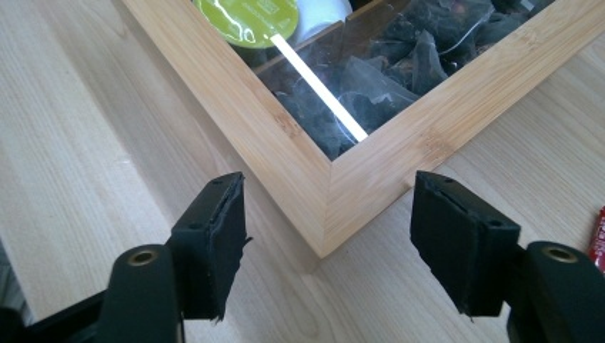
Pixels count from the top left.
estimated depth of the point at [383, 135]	12.1 cm
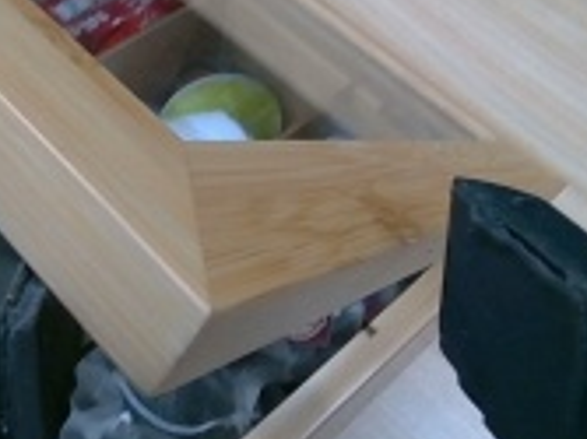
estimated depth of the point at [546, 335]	8.1 cm
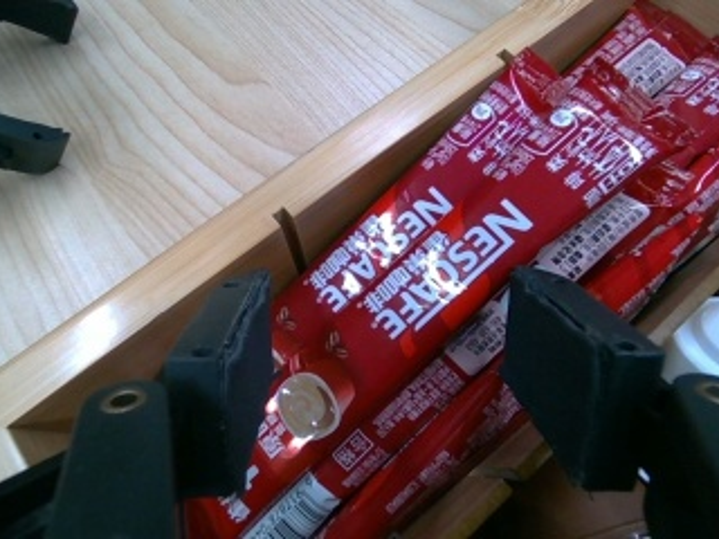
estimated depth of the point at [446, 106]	11.7 cm
